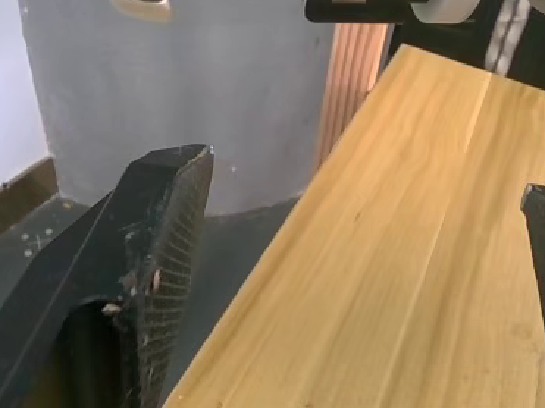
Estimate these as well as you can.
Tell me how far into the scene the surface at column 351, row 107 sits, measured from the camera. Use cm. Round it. 53 cm.
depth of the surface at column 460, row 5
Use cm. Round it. 14 cm from the camera.
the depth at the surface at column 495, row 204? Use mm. That's 415 mm.
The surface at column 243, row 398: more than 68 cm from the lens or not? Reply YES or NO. NO
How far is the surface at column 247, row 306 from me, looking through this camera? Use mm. The depth is 358 mm.
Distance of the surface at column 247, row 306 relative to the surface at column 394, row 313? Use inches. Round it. Straight line: 3 in.
